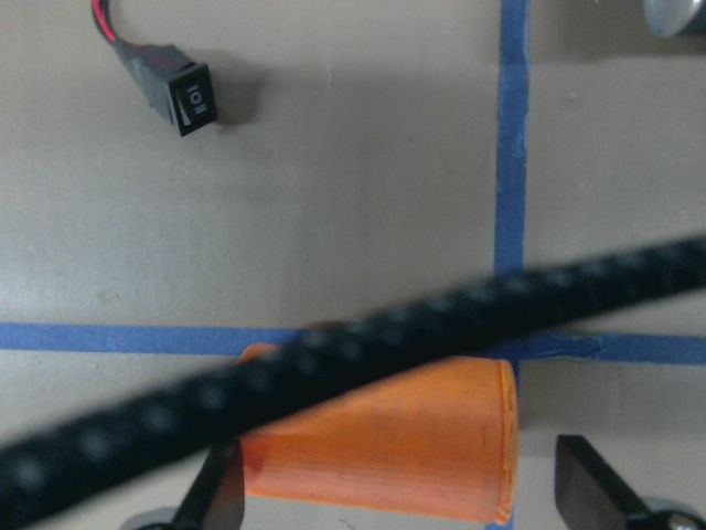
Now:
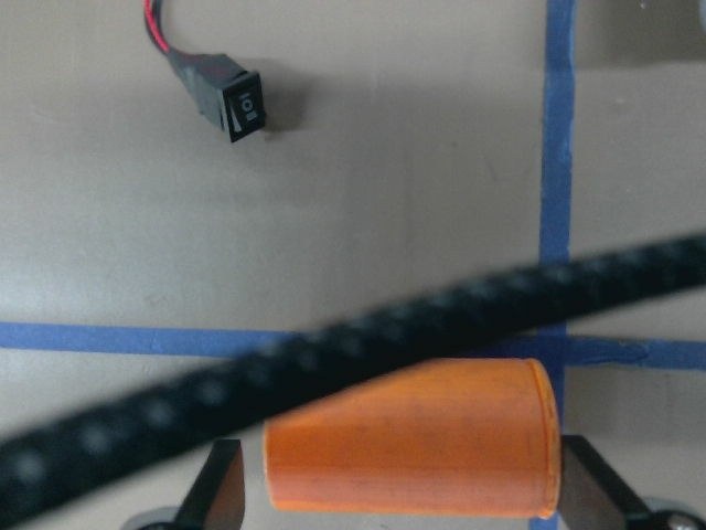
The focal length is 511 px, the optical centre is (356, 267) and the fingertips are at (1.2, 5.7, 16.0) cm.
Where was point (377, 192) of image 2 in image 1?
[333, 187]
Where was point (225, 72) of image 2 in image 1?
[172, 63]
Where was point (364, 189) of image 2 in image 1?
[320, 183]
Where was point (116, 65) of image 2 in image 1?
[62, 56]
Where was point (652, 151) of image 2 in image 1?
[606, 146]
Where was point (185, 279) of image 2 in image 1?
[139, 276]
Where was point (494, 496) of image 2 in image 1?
[448, 491]
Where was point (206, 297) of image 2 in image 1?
[160, 294]
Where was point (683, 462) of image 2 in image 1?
[637, 452]
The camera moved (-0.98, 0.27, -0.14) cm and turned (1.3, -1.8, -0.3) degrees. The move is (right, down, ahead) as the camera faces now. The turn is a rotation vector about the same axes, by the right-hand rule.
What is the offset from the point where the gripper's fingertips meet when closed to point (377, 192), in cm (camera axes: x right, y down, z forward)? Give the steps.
In image 1: (333, 187)
Lens distortion: small
Corrected for the turn = (333, 187) rotated by (-1.3, 1.8, 0.3) degrees = (350, 199)
Shift in x = 350 - 377 = -27 px
Pixels from centre = 350 - 356 = -6 px
Depth = (focal length * move right - pixels from centre * move ahead) / shift = (511 * (-0.98) - (-6) * (-0.14)) / (-27) = (-500.78 - 0.84) / (-27) = -501.62 / (-27) = 18.6 cm
Right of the camera = (x - centre x) * depth / focal length = (377 - 356) * 18.6 / 511 = 0.8 cm
Down from the camera = (y - centre y) * depth / focal length = (192 - 267) * 18.6 / 511 = -2.7 cm
From the fingertips = (right, down, depth) - fingertips = (0.8, -2.7, 18.6) - (1.2, 5.7, 16.0) = (-0.4, -8.4, 2.6) cm
Between the fingers? no
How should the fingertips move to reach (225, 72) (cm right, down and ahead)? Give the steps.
In image 1: (172, 63)
Lens distortion: small
Corrected for the turn = (172, 63) rotated by (-1.3, 1.8, 0.3) degrees = (192, 78)
Shift in x = 192 - 225 = -33 px
Pixels from centre = 192 - 356 = -164 px
Depth = (focal length * move right - pixels from centre * move ahead) / shift = (511 * (-0.98) - (-164) * (-0.14)) / (-33) = (-500.78 - 22.96) / (-33) = -523.74 / (-33) = 15.9 cm
Right of the camera = (x - centre x) * depth / focal length = (225 - 356) * 15.9 / 511 = -4.1 cm
Down from the camera = (y - centre y) * depth / focal length = (72 - 267) * 15.9 / 511 = -6.1 cm
From the fingertips = (right, down, depth) - fingertips = (-4.1, -6.1, 15.9) - (1.2, 5.7, 16.0) = (-5.3, -11.8, -0.1) cm
Between the fingers? no
